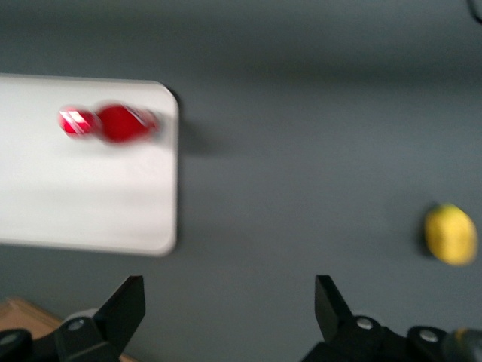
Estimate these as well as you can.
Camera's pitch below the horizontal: 80 deg
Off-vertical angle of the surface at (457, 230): 78 deg
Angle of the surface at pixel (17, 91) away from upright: 89 deg
